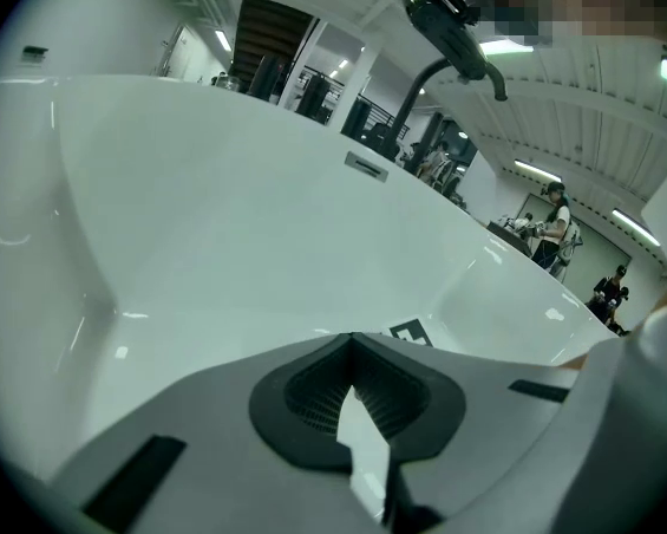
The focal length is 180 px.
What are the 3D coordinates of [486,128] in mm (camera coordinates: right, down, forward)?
(3367, -2993, 2426)

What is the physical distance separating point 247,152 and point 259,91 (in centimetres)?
11.9

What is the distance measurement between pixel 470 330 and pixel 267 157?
950 millimetres

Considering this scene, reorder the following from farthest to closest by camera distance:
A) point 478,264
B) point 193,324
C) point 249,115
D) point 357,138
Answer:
point 478,264 > point 193,324 > point 357,138 > point 249,115

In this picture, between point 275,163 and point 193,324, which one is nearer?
point 275,163

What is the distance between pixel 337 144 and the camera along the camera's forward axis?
29.1 cm

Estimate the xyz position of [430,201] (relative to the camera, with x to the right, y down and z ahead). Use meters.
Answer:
(0.274, -0.183, 0.443)

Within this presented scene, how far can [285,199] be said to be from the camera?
12.52 inches

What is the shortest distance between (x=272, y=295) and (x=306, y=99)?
0.423 metres

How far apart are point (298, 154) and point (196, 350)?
18.35 inches

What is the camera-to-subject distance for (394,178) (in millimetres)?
370

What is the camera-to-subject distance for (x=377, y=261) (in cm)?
48.6

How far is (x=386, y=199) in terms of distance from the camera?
15.42 inches

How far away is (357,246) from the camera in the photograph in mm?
436

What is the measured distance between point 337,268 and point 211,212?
0.988 ft

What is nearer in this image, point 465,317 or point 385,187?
point 385,187

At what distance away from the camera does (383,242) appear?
45.9 centimetres

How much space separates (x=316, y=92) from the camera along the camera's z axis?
238 millimetres

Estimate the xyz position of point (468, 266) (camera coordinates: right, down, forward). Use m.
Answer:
(0.605, 0.009, 0.687)

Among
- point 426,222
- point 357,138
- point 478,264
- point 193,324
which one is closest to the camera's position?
point 357,138

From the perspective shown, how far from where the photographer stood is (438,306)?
767 millimetres

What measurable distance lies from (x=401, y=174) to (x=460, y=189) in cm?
645.2

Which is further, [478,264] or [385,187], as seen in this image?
[478,264]
